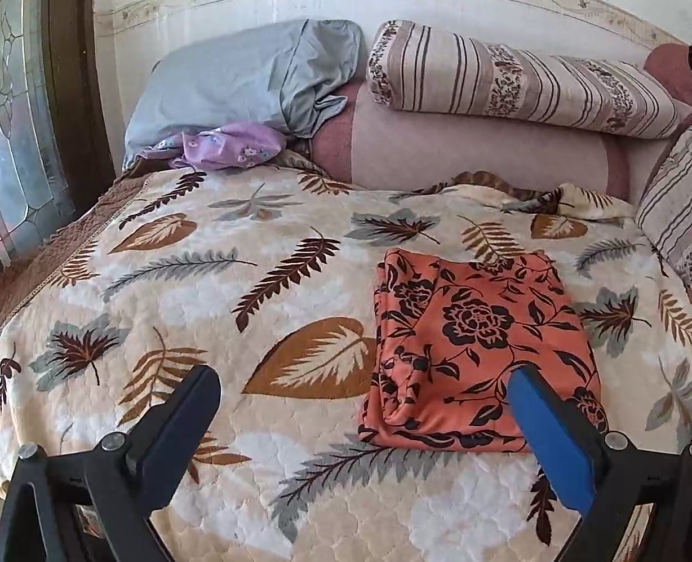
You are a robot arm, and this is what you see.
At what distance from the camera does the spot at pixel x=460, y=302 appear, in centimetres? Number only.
35.3
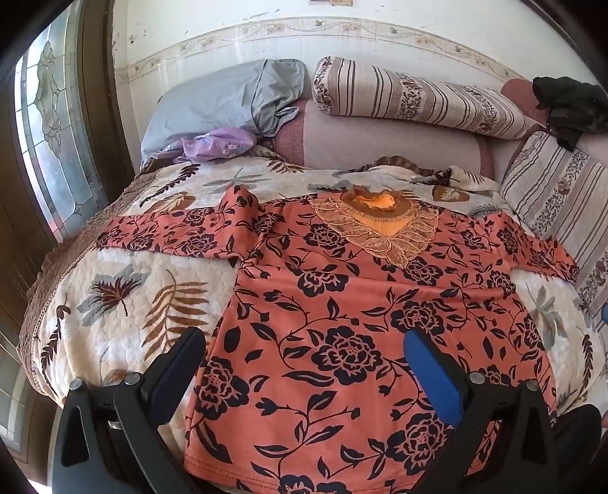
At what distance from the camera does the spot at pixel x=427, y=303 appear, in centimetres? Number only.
27.8
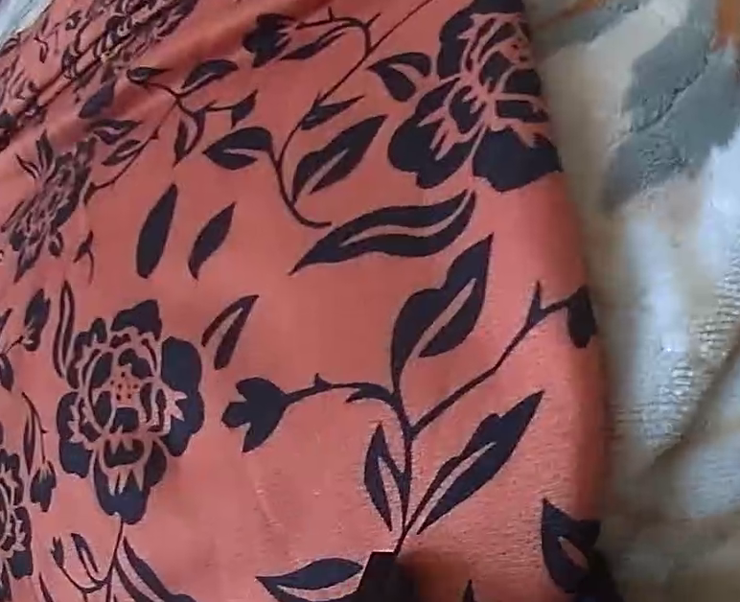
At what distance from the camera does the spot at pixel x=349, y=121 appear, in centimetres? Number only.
16.3
